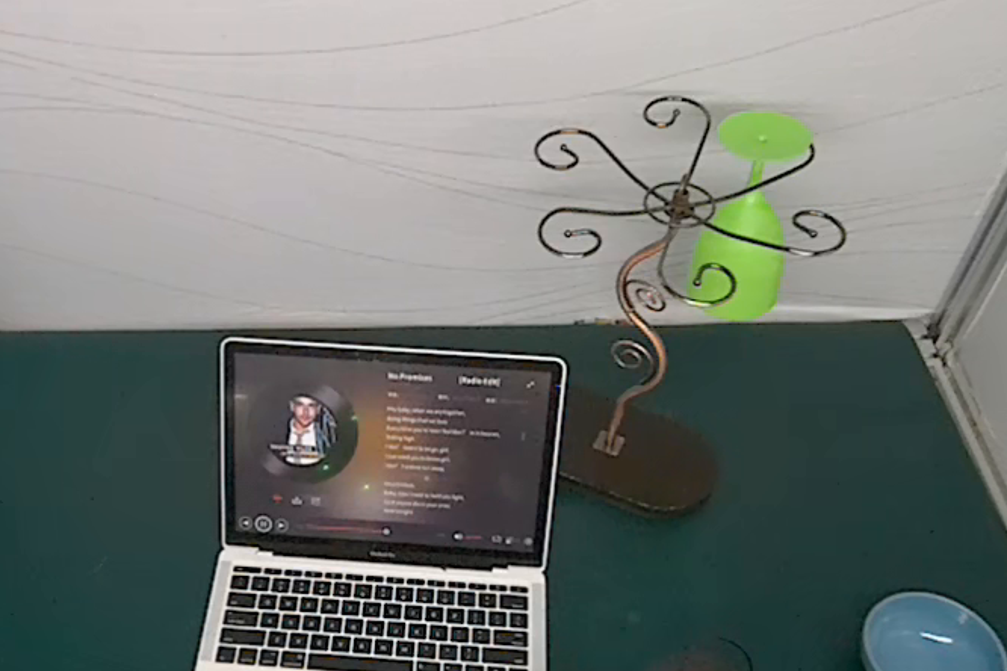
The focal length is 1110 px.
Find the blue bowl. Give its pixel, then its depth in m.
(935, 655), 0.975 m
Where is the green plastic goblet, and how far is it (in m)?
(741, 245), 0.862 m
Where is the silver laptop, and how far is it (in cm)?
(387, 553), 103.4 cm
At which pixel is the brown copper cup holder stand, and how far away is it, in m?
(620, 446), 1.116 m
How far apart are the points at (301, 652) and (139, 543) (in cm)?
19.6
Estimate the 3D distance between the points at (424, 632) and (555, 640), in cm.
11.7
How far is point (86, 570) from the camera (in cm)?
103.8
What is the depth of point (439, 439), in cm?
99.1
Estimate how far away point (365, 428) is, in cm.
99.0
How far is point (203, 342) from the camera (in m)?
0.987
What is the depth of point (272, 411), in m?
0.994
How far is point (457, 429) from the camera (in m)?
0.989
